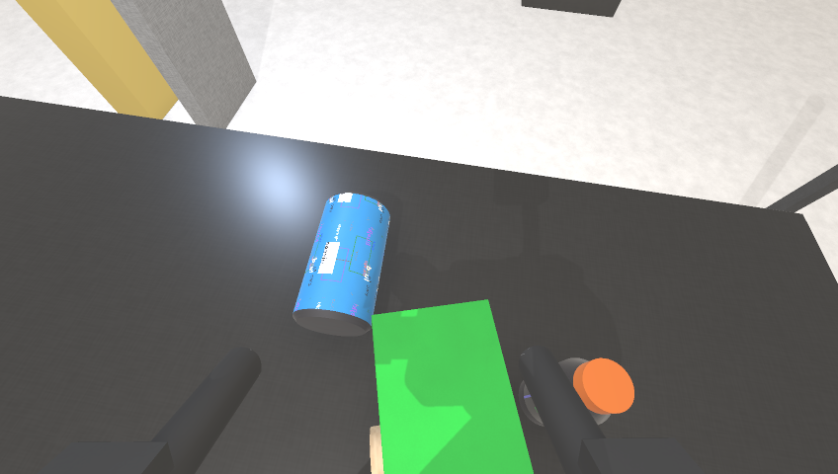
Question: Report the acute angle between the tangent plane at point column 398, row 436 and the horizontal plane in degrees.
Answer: 0°

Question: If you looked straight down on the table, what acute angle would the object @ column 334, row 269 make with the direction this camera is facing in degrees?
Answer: 2°

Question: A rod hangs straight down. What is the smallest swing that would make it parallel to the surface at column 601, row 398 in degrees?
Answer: 90°

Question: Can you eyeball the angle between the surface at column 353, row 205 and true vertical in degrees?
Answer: 86°

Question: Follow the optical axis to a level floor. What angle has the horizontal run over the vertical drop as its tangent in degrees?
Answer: 30°

